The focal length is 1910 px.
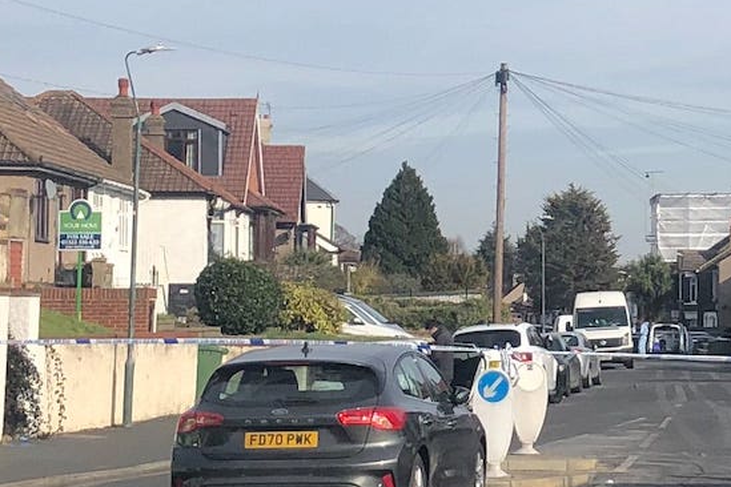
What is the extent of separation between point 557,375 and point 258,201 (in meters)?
30.2

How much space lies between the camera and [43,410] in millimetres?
25705

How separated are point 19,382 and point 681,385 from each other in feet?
91.6

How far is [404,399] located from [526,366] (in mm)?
6669

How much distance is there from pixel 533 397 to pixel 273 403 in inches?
269

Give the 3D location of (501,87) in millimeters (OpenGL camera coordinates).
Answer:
(3943, 4543, -55222)

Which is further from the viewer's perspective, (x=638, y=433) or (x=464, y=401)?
(x=638, y=433)

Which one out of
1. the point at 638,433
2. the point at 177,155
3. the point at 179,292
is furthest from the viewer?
the point at 177,155

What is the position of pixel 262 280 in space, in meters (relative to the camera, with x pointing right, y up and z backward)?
(-2.22, -0.79, -41.49)

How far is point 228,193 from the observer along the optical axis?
213 ft

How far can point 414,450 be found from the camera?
13.8 metres

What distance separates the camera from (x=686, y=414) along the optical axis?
3432cm

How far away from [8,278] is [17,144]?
7.93 metres

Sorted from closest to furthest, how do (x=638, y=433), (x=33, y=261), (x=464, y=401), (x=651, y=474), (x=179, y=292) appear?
(x=464, y=401)
(x=651, y=474)
(x=638, y=433)
(x=33, y=261)
(x=179, y=292)

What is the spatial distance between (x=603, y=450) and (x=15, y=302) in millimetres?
8091

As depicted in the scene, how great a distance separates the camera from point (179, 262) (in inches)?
2389

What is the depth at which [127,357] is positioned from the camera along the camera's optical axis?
29188 millimetres

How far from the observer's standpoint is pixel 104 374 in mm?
28419

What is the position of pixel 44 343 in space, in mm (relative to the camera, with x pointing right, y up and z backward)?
(-4182, -1310, -25105)

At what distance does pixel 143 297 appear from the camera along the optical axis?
123 ft

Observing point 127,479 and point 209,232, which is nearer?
point 127,479

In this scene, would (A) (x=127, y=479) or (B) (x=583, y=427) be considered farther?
(B) (x=583, y=427)

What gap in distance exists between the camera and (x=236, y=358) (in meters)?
14.3
